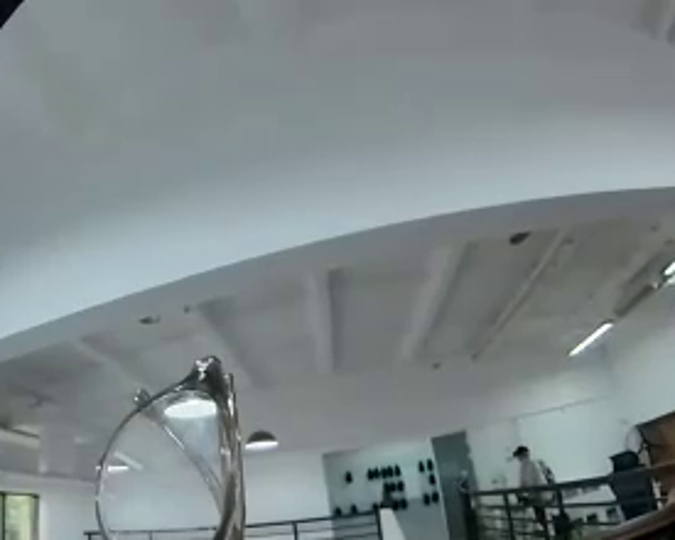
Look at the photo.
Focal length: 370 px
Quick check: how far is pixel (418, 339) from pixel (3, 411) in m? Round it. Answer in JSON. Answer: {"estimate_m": 6.8}
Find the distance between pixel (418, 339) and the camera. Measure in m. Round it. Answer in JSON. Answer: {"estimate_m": 6.3}
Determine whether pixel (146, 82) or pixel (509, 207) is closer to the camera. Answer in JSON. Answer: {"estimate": "pixel (509, 207)"}
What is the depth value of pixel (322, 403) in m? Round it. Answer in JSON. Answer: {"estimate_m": 7.0}
